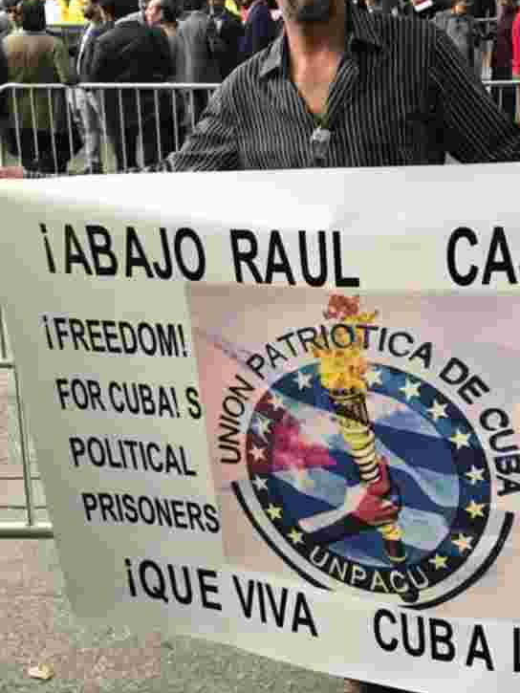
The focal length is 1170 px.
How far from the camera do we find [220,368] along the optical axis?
116 inches

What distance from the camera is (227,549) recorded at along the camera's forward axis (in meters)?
3.12

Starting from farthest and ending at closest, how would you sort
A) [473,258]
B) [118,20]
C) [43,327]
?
[118,20]
[43,327]
[473,258]

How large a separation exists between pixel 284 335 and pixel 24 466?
5.64 ft

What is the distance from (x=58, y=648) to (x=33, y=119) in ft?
22.0

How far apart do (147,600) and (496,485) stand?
1067 mm

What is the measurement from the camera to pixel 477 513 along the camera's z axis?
2.83 m

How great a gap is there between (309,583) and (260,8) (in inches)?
422

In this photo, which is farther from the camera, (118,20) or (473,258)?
(118,20)

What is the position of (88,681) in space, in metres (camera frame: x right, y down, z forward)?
(-0.53, 1.03, 3.69)

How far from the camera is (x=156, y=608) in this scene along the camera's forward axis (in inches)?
129

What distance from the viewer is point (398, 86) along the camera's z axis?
116 inches

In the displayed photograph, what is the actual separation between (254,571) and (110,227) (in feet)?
3.18

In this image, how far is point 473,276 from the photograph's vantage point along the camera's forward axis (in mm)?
2633

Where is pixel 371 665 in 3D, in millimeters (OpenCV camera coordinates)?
(290, 829, 3054)

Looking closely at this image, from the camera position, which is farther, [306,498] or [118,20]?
[118,20]

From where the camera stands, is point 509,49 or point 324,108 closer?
point 324,108

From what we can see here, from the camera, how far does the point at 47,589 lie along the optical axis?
426cm

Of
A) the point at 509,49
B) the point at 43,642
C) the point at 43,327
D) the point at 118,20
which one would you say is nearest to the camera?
the point at 43,327

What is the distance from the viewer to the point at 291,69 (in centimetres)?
306

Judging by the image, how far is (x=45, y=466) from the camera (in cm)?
327

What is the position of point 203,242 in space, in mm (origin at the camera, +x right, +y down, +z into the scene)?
(-136, -250, 2833)

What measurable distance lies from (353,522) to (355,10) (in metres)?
1.32
